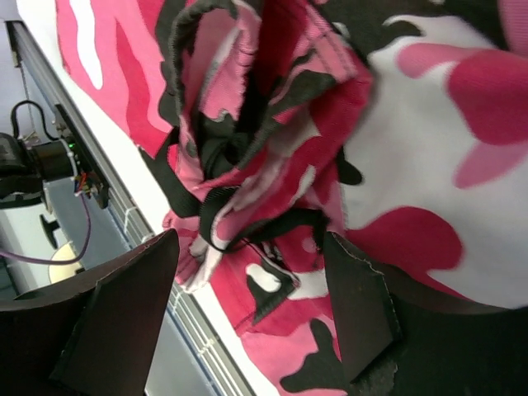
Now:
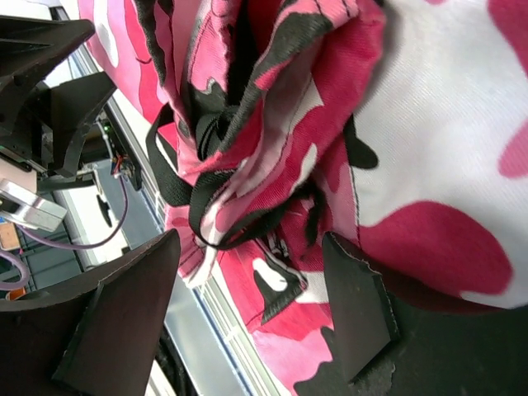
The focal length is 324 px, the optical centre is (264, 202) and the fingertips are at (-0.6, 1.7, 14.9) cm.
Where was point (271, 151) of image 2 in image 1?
[270, 171]
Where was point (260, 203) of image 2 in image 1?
[262, 214]
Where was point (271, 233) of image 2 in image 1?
[267, 240]
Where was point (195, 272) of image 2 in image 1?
[192, 279]
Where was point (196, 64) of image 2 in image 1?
[210, 98]
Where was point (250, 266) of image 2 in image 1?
[243, 272]
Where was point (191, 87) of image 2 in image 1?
[202, 116]
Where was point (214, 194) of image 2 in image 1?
[221, 206]
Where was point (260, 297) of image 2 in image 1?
[251, 299]
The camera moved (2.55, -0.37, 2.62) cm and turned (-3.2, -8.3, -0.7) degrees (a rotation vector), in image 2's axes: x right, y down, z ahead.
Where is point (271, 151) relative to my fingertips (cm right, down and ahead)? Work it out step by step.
Match in image 1: (270, 171)
Lens distortion: small
Without the rotation = (270, 171) rotated by (3.2, 8.3, 0.7) degrees = (318, 152)
Shift in x = 318 - 271 = 47 px
Pixels from centre = 318 - 264 = 54 px
Depth = (focal length * move right - pixels from centre * move ahead) / shift = (324 * 2.55 - 54 * 2.62) / 47 = (826.2 - 141.48) / 47 = 684.72 / 47 = 14.6 cm
Right of the camera = (x - centre x) * depth / focal length = (271 - 264) * 14.6 / 324 = 0.3 cm
Down from the camera = (y - centre y) * depth / focal length = (151 - 202) * 14.6 / 324 = -2.3 cm
From the fingertips = (right, down, depth) - fingertips = (0.3, -2.3, 14.6) - (-0.6, 1.7, 14.9) = (0.9, -4.0, -0.3) cm
Between the fingers? no
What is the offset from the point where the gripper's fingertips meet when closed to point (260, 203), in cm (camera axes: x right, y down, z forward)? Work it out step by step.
Match in image 1: (262, 214)
Lens distortion: small
Without the rotation = (262, 214) rotated by (3.2, 8.3, 0.7) degrees = (309, 196)
Shift in x = 309 - 260 = 49 px
Pixels from centre = 309 - 264 = 45 px
Depth = (focal length * move right - pixels from centre * move ahead) / shift = (324 * 2.55 - 45 * 2.62) / 49 = (826.2 - 117.9) / 49 = 708.3 / 49 = 14.5 cm
Right of the camera = (x - centre x) * depth / focal length = (260 - 264) * 14.5 / 324 = -0.2 cm
Down from the camera = (y - centre y) * depth / focal length = (203 - 202) * 14.5 / 324 = 0.0 cm
From the fingertips = (right, down, depth) - fingertips = (-0.2, 0.0, 14.5) - (-0.6, 1.7, 14.9) = (0.4, -1.7, -0.4) cm
Between the fingers? maybe
